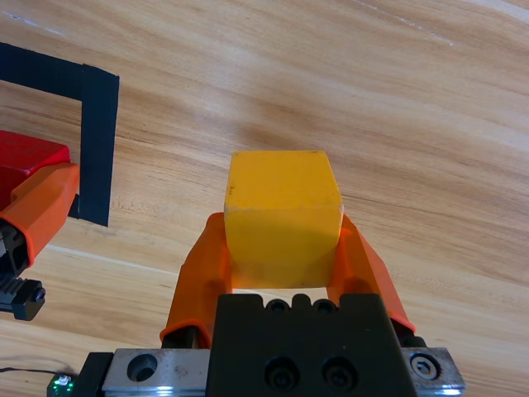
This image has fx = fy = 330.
Does a 5.6cm opening suffice to grasp the yellow cube across its width? (yes/no)
yes
Tell me the distance from the viewpoint to the yellow cube. Tell me briefly.
10.8cm.
